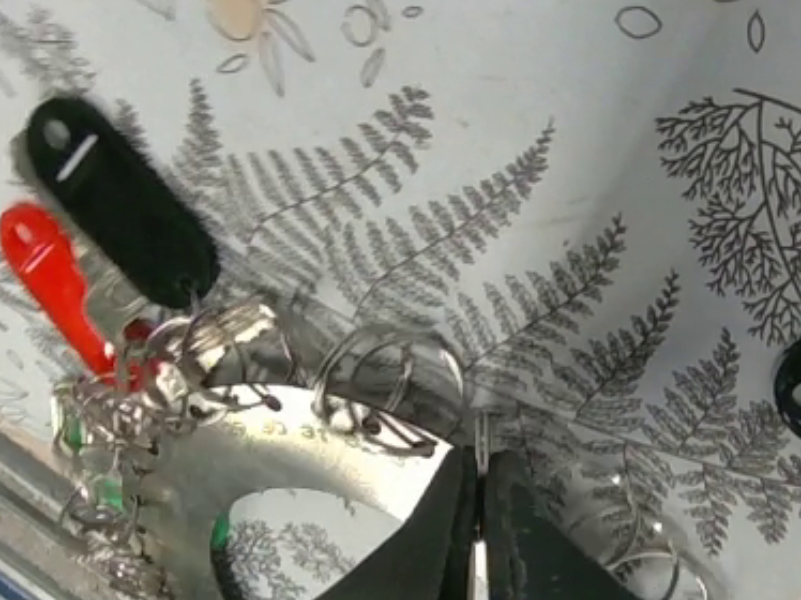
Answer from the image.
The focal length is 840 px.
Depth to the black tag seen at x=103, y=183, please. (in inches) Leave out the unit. 6.6
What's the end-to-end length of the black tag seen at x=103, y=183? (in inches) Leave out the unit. 1.9
